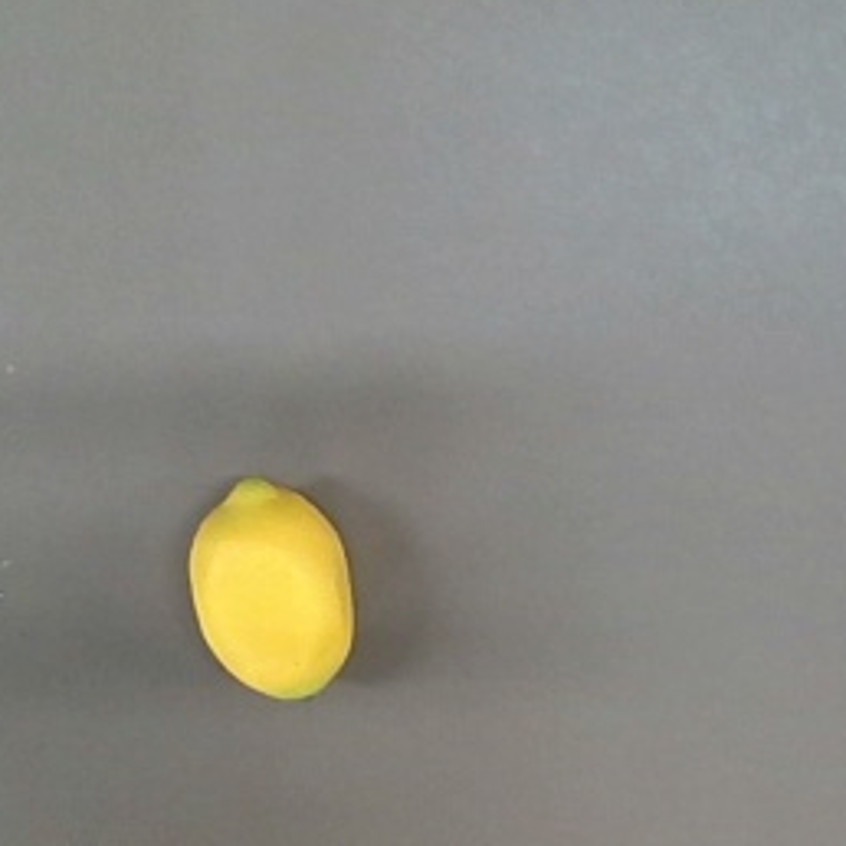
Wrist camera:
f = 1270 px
To fit around the lemon near (267, 559), the fingers should spread 6.0 centimetres.
The range from the camera to the lemon near (267, 559) is 49.0 centimetres.
